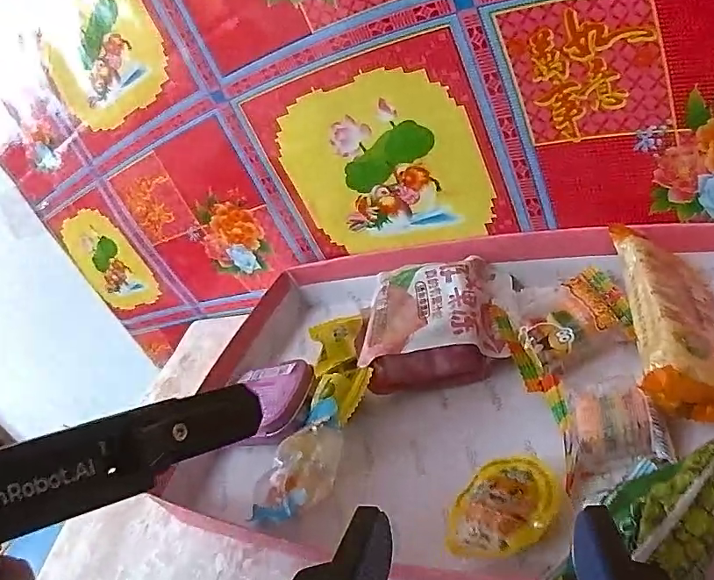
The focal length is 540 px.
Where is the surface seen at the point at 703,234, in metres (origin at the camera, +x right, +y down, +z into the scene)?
(0.155, -0.031, 0.209)

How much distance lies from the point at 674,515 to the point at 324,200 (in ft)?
0.802

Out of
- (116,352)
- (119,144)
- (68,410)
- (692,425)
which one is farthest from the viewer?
(68,410)

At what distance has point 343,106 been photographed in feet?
0.851

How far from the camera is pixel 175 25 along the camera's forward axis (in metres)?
0.262

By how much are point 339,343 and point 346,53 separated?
14.6cm

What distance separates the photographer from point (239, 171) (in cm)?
31.7

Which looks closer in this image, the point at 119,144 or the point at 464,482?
the point at 464,482

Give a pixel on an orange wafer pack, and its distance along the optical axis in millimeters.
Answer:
(687, 337), 160 millimeters

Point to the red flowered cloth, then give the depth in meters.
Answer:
(573, 56), 0.194 meters

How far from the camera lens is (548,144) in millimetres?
225

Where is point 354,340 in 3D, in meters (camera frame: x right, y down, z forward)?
(-0.001, 0.026, 0.282)

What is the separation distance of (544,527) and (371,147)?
0.196m

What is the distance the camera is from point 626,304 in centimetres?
20.8

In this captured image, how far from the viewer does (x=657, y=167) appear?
20.6cm

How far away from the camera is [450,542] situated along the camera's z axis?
0.167 meters

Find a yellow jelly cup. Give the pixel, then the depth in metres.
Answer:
(504, 508), 0.162 metres

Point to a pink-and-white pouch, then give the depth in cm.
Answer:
[432,319], 24.1 cm

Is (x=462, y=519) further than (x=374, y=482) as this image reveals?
No

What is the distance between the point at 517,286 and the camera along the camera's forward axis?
0.275 m

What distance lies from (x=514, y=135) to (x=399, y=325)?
102 millimetres
